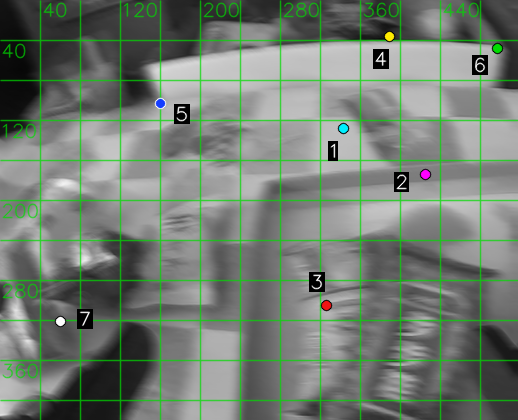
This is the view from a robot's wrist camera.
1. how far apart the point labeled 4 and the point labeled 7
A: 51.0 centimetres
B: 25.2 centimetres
A
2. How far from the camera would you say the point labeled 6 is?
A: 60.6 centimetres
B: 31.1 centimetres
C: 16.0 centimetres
B
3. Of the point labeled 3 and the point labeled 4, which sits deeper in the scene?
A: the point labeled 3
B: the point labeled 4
B
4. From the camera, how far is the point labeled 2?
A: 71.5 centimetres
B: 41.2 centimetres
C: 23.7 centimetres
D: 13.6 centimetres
C
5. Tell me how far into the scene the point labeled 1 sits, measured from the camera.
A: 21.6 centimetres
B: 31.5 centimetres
B
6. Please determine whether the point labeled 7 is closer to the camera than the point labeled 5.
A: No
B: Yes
B
